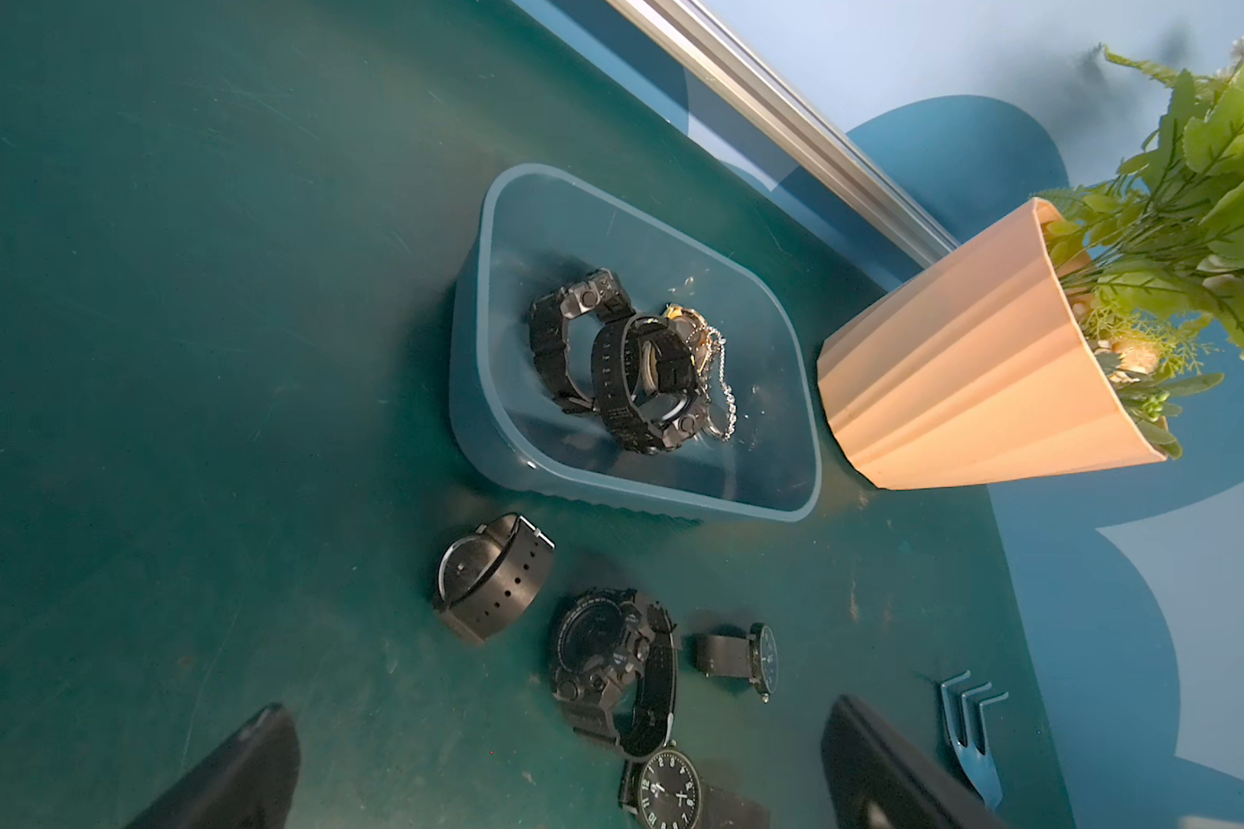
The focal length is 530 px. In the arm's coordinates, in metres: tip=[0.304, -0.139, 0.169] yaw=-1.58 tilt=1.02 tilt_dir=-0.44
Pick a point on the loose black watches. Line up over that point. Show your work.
Loose black watches: at (603, 660)
Spot straight below the gripper: (346, 664)
Offset right in the picture ≈ 0.100 m
Offset up in the picture ≈ 0.000 m
Picture right, in the arm's axes = (cos(yaw), sin(yaw)) = (cos(-1.58), sin(-1.58)) = (-0.009, -1.000)
Picture up, in the arm's axes = (-sin(yaw), cos(yaw)) = (1.000, -0.009)
Move = offset right × picture right + offset up × picture up = 0.100 × (-0.009, -1.000) + 0.000 × (1.000, -0.009) = (-0.001, -0.100) m
Target = tip + move = (0.304, -0.139) + (-0.001, -0.100) = (0.303, -0.239) m
Length of the move = √((-0.001)² + (-0.100)²) = 0.100 m
Lined up to begin with (within 0.02 m)? 0.100 ≥ 0.02, so no
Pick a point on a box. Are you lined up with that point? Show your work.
Box: at (469, 376)
Spot straight below the gripper: (346, 664)
Offset right in the picture ≈ 0.021 m
Offset up in the picture ≈ 0.105 m
Picture right, in the arm's axes = (cos(yaw), sin(yaw)) = (cos(-1.58), sin(-1.58)) = (-0.009, -1.000)
Picture up, in the arm's axes = (-sin(yaw), cos(yaw)) = (1.000, -0.009)
Move = offset right × picture right + offset up × picture up = 0.021 × (-0.009, -1.000) + 0.105 × (1.000, -0.009) = (0.105, -0.022) m
Target = tip + move = (0.304, -0.139) + (0.105, -0.022) = (0.409, -0.161) m
Length of the move = √(0.105² + (-0.022)²) = 0.107 m
Lined up (within 0.02 m)? 0.107 ≥ 0.02, so no
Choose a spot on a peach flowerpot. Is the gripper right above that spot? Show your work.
Peach flowerpot: at (958, 366)
Spot straight below the gripper: (346, 664)
Offset right in the picture ≈ 0.365 m
Offset up in the picture ≈ 0.175 m
Picture right, in the arm's axes = (cos(yaw), sin(yaw)) = (cos(-1.58), sin(-1.58)) = (-0.009, -1.000)
Picture up, in the arm's axes = (-sin(yaw), cos(yaw)) = (1.000, -0.009)
Move = offset right × picture right + offset up × picture up = 0.365 × (-0.009, -1.000) + 0.175 × (1.000, -0.009) = (0.172, -0.367) m
Target = tip + move = (0.304, -0.139) + (0.172, -0.367) = (0.476, -0.506) m
Length of the move = √(0.172² + (-0.367)²) = 0.405 m
Lined up (within 0.02 m)? 0.405 ≥ 0.02, so no
